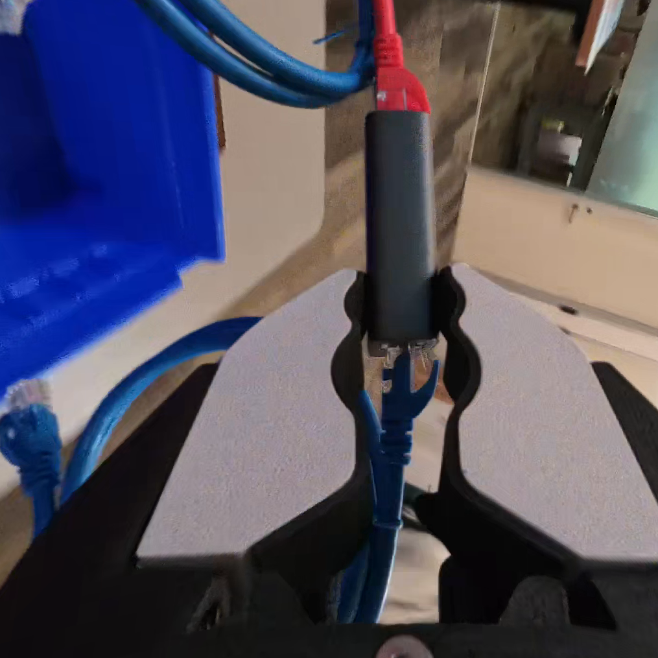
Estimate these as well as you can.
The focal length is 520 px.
<question>If you measured from the camera, would the spot at 596,78 or the spot at 337,434 be closer?</question>
<answer>the spot at 337,434</answer>
<question>Can you tell how far the spot at 523,83 is from the camera? Use m.</question>
<answer>about 4.626m</answer>
<question>In terms of depth, which comes first from the camera: the spot at 613,491 or the spot at 187,232?</question>
<answer>the spot at 613,491</answer>
<question>Tell me the distance between the camera and the spot at 655,232. Use m.</question>
<answer>about 3.484m</answer>
